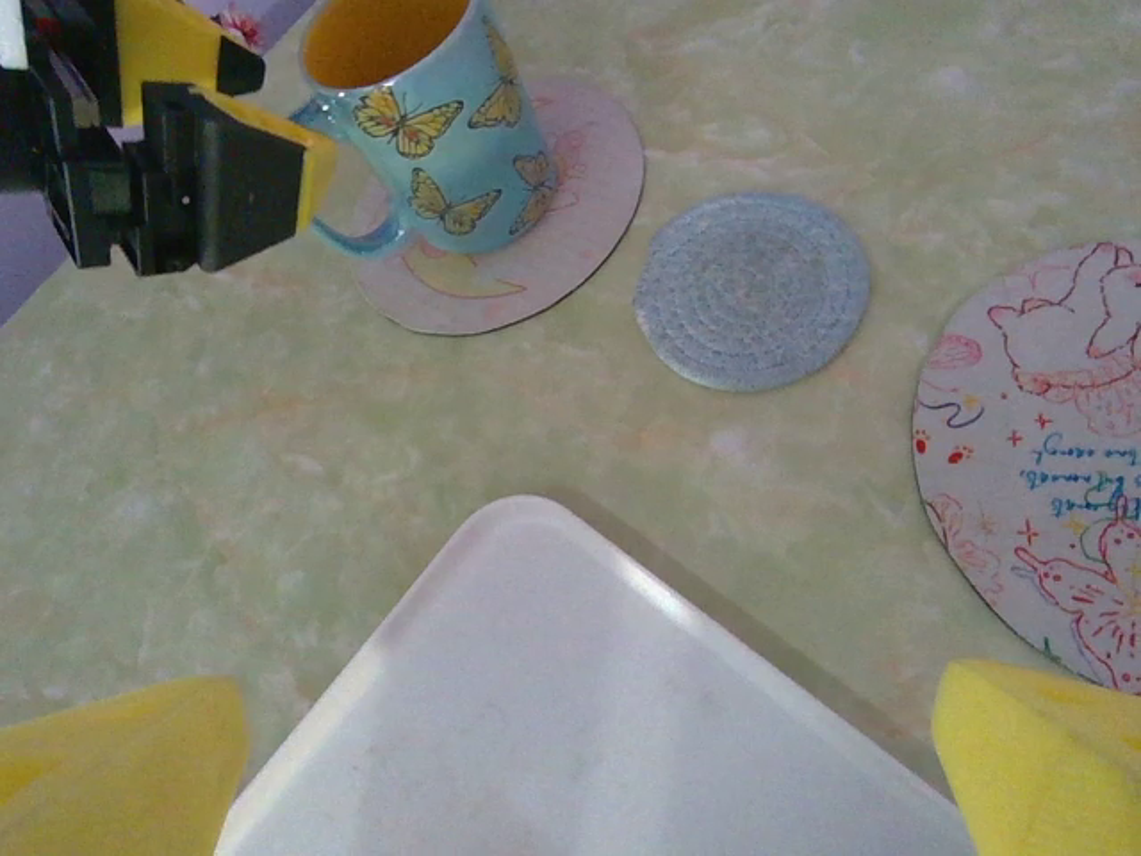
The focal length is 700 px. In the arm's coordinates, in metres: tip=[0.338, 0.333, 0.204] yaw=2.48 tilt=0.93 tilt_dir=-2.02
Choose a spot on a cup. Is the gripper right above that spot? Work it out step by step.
Cup: pixel (437, 125)
Where the gripper would land: (730, 748)
Error right in the image: about -0.086 m
Error up in the image: about 0.244 m
Image right, in the arm's axes = (cos(yaw), sin(yaw)) = (cos(2.48), sin(2.48)) = (-0.789, 0.614)
Image up, in the arm's axes = (-sin(yaw), cos(yaw)) = (-0.614, -0.789)
Move = error right * image right + error up * image up = -0.086 * (-0.789, 0.614) + 0.244 * (-0.614, -0.789) = (-0.082, -0.245) m
New position = tip + move = (0.338, 0.333) + (-0.082, -0.245) = (0.256, 0.088) m
Distance to move = sqrt((-0.082)^2 + (-0.245)^2) = 0.258 m
Lined up (within 0.02 m)? 0.258 >= 0.02, so no
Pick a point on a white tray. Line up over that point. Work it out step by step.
White tray: pixel (571, 714)
Where the gripper would land: (730, 748)
Error right in the image: about -0.061 m
Error up in the image: about 0.015 m
Image right, in the arm's axes = (cos(yaw), sin(yaw)) = (cos(2.48), sin(2.48)) = (-0.789, 0.614)
Image up, in the arm's axes = (-sin(yaw), cos(yaw)) = (-0.614, -0.789)
Move = error right * image right + error up * image up = -0.061 * (-0.789, 0.614) + 0.015 * (-0.614, -0.789) = (0.039, -0.049) m
New position = tip + move = (0.338, 0.333) + (0.039, -0.049) = (0.377, 0.284) m
Distance to move = sqrt(0.039^2 + (-0.049)^2) = 0.063 m
Lined up already (within 0.02 m)? 0.063 >= 0.02, so no
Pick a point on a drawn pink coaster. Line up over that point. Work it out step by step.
Drawn pink coaster: pixel (1052, 482)
Where the gripper would land: (730, 748)
Error right in the image: about 0.129 m
Error up in the image: about 0.087 m
Image right, in the arm's axes = (cos(yaw), sin(yaw)) = (cos(2.48), sin(2.48)) = (-0.789, 0.614)
Image up, in the arm's axes = (-sin(yaw), cos(yaw)) = (-0.614, -0.789)
Move = error right * image right + error up * image up = 0.129 * (-0.789, 0.614) + 0.087 * (-0.614, -0.789) = (-0.155, 0.011) m
New position = tip + move = (0.338, 0.333) + (-0.155, 0.011) = (0.183, 0.344) m
Distance to move = sqrt((-0.155)^2 + 0.011^2) = 0.155 m
Lined up already (within 0.02 m)? 0.155 >= 0.02, so no
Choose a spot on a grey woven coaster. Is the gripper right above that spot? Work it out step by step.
Grey woven coaster: pixel (753, 289)
Where the gripper would land: (730, 748)
Error right in the image: about 0.033 m
Error up in the image: about 0.192 m
Image right, in the arm's axes = (cos(yaw), sin(yaw)) = (cos(2.48), sin(2.48)) = (-0.789, 0.614)
Image up, in the arm's axes = (-sin(yaw), cos(yaw)) = (-0.614, -0.789)
Move = error right * image right + error up * image up = 0.033 * (-0.789, 0.614) + 0.192 * (-0.614, -0.789) = (-0.144, -0.131) m
New position = tip + move = (0.338, 0.333) + (-0.144, -0.131) = (0.194, 0.202) m
Distance to move = sqrt((-0.144)^2 + (-0.131)^2) = 0.195 m
Lined up (within 0.02 m)? 0.195 >= 0.02, so no
